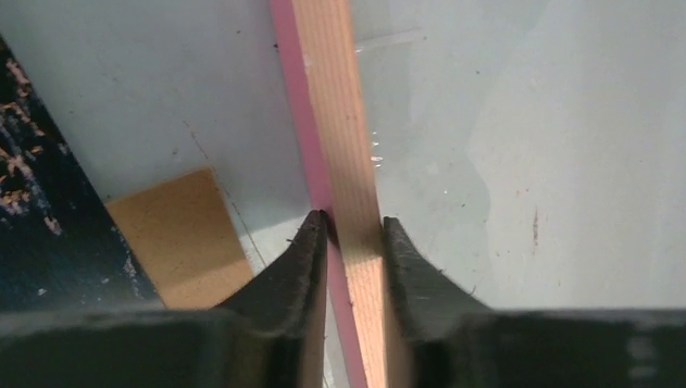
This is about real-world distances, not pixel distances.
line length the point at (445, 7) to the point at (470, 125): 4.5 centimeters
measured depth of the point at (15, 203): 11.6 centimeters
the point at (633, 190) camera distance: 23.6 centimeters
closer to viewer the point at (445, 7) vs the point at (562, 228): the point at (445, 7)
the point at (675, 291) distance to camera: 29.0 centimeters
foreground pick, the point at (470, 125) vs the point at (531, 270): the point at (470, 125)
